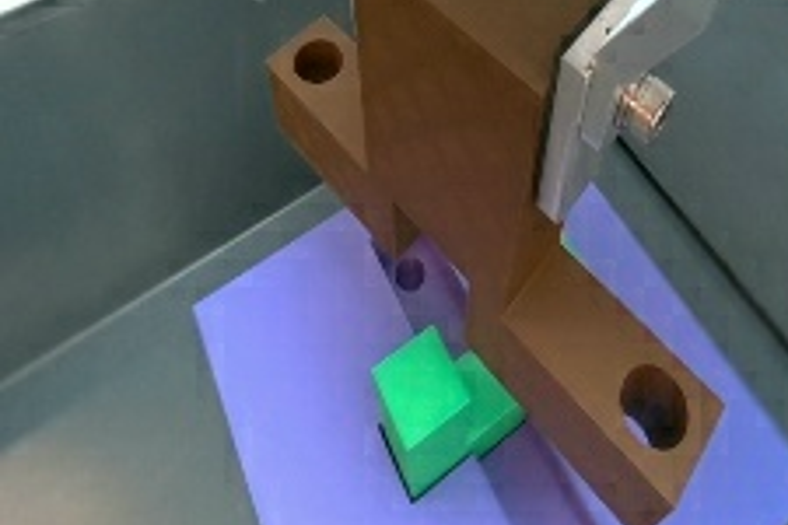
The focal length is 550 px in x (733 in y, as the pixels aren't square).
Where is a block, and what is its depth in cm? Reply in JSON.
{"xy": [425, 404], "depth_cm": 21.9}
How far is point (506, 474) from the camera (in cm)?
27.9
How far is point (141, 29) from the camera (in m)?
0.298
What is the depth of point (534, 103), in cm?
11.2
